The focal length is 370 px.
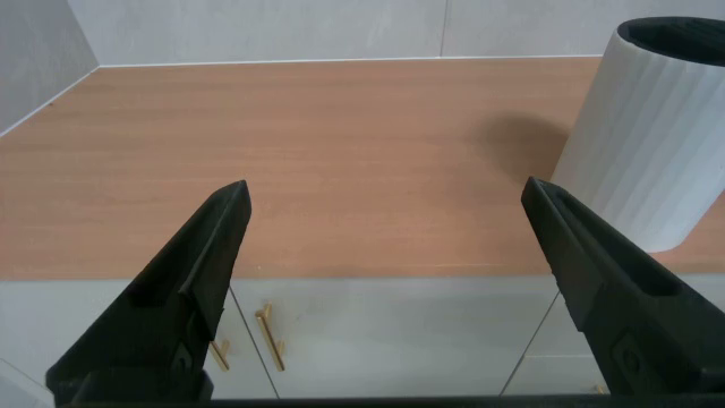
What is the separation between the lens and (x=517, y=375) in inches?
24.81

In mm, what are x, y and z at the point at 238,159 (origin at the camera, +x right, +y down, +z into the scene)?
(-183, -70, 536)

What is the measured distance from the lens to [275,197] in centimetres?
46.7

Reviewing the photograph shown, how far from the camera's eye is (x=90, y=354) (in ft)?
0.214

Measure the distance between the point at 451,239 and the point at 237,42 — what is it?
685 millimetres

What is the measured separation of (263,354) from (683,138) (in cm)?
55.2

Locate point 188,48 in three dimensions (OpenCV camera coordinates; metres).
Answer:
(-0.394, -0.358, 0.818)

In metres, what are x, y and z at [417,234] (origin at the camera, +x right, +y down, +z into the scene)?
(0.062, 0.030, 0.415)

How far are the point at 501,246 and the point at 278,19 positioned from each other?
677mm

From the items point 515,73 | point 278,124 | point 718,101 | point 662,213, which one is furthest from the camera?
point 515,73

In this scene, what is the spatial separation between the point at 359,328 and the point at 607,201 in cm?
32.5

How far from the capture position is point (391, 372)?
60.1 cm

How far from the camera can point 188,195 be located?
0.471m

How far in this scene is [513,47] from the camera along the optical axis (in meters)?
0.831

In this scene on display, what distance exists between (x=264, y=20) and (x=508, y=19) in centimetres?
52.8

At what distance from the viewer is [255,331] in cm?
48.0

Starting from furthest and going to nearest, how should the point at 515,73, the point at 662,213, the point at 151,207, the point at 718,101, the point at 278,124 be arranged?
the point at 515,73 → the point at 278,124 → the point at 151,207 → the point at 662,213 → the point at 718,101

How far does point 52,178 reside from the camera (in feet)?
1.668

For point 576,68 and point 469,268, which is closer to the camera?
point 469,268

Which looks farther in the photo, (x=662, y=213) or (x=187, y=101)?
(x=187, y=101)

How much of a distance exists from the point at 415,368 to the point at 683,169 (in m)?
0.449

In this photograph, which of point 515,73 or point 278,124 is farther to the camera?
point 515,73

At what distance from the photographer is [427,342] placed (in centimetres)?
52.4
